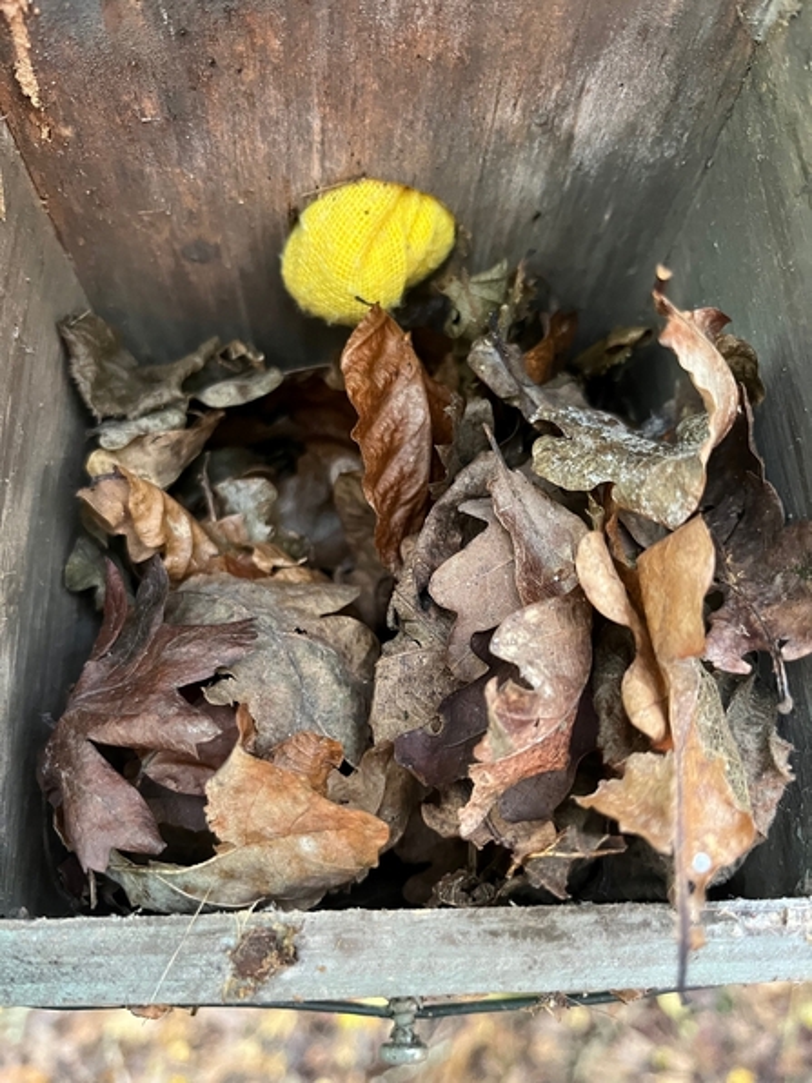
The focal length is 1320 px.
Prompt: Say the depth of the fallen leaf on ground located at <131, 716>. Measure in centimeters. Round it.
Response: 27cm

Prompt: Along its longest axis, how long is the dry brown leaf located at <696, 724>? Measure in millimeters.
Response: 80mm

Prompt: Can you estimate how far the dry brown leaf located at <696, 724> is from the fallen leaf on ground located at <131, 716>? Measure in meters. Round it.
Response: 0.11m

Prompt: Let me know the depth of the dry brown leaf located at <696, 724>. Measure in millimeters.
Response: 239mm

